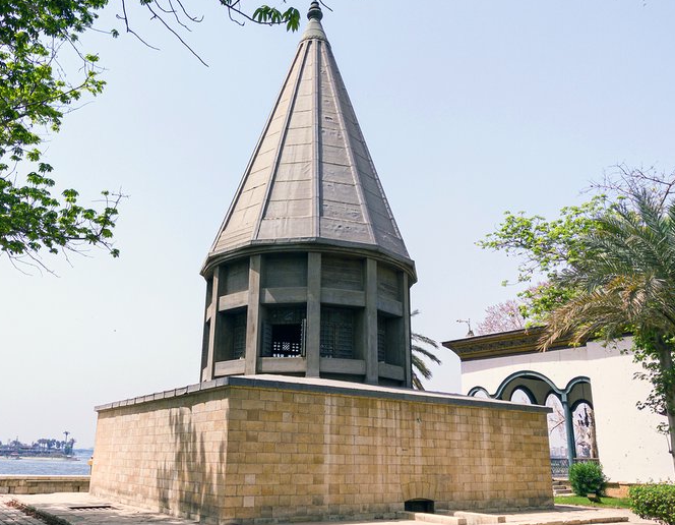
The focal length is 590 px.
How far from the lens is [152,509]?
14.9m

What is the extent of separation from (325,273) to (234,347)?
3.98m

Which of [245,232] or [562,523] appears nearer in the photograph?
[562,523]

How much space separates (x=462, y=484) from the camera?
628 inches

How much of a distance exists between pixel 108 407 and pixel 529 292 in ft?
55.9

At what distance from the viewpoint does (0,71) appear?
13406mm

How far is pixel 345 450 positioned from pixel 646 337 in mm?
10708

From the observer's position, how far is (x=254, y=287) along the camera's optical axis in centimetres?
1741

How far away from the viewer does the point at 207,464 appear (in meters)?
12.7

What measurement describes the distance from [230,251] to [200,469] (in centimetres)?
725

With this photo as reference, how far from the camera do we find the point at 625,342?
74.5 feet

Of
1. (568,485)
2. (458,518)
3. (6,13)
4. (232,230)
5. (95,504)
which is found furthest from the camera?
(568,485)

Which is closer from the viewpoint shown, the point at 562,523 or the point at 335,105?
the point at 562,523

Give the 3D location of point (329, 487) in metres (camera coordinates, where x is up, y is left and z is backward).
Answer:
(-5.16, 0.18, -13.40)

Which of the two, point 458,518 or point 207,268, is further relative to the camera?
point 207,268

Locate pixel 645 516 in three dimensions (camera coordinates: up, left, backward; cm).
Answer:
(-521, -631, -1216)

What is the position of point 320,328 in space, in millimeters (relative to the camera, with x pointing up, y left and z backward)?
(-1951, 506, -17422)

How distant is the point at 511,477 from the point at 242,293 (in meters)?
9.60

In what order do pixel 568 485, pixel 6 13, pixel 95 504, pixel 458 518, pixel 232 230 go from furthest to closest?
pixel 568 485 > pixel 232 230 > pixel 95 504 > pixel 458 518 > pixel 6 13

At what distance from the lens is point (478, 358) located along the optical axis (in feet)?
97.0

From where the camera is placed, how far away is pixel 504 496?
16819 millimetres

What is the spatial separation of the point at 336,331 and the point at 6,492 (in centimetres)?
1306

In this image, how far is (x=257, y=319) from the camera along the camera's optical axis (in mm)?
17053
